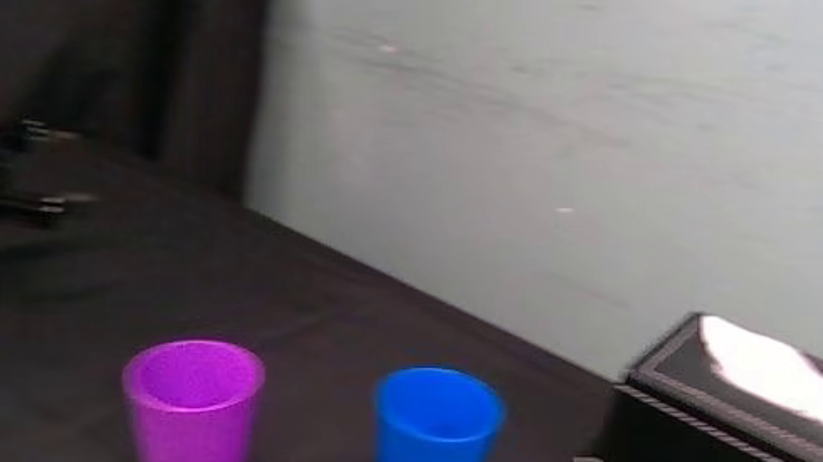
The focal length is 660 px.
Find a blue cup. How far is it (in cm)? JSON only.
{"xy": [439, 414], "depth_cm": 37.9}
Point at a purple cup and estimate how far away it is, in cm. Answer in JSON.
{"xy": [192, 388], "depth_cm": 37.0}
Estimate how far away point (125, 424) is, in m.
0.41
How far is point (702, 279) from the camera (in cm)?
71.8
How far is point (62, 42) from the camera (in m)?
0.85
